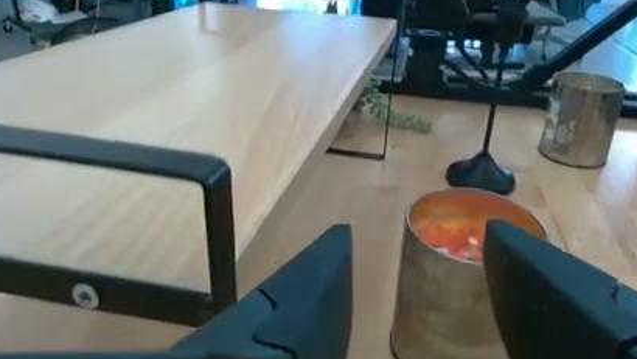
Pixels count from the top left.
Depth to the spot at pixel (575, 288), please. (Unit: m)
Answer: 0.070
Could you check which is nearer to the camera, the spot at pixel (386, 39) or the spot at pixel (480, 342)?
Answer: spot at pixel (480, 342)
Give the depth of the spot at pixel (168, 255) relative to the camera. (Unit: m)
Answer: 0.138
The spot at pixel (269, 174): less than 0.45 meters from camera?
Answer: Yep
